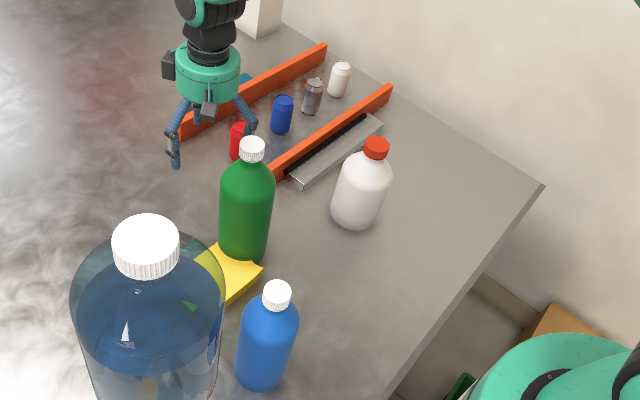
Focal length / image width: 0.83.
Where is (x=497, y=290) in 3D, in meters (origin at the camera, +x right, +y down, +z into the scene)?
(0.705, 0.359, 2.125)

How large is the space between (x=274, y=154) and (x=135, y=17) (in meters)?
0.669

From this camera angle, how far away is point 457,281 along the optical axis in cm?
115.8

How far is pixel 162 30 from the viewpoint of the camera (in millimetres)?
1567

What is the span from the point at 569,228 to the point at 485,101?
0.514 metres

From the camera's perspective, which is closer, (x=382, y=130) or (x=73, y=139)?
(x=73, y=139)

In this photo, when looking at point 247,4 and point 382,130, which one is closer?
point 382,130

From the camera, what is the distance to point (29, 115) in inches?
49.00

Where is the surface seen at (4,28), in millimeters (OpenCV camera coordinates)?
(-847, -461, 1437)

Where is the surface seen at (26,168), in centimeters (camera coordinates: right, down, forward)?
(-62.6, -6.7, 114.2)

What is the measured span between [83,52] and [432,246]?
3.421ft

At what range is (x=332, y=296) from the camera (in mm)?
1074

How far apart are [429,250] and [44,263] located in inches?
31.01

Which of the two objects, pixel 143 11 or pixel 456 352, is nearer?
pixel 143 11

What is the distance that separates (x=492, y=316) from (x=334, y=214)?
125.1 cm

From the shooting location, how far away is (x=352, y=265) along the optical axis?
1.134 meters

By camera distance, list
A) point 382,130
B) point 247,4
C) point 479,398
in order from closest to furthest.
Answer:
point 479,398 < point 382,130 < point 247,4

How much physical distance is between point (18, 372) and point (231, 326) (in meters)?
0.350

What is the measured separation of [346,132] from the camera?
1.374 m

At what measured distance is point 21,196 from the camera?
1092mm

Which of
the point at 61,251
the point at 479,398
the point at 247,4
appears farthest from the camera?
the point at 247,4

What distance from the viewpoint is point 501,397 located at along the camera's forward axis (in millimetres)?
610

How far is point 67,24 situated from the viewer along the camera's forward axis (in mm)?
1501
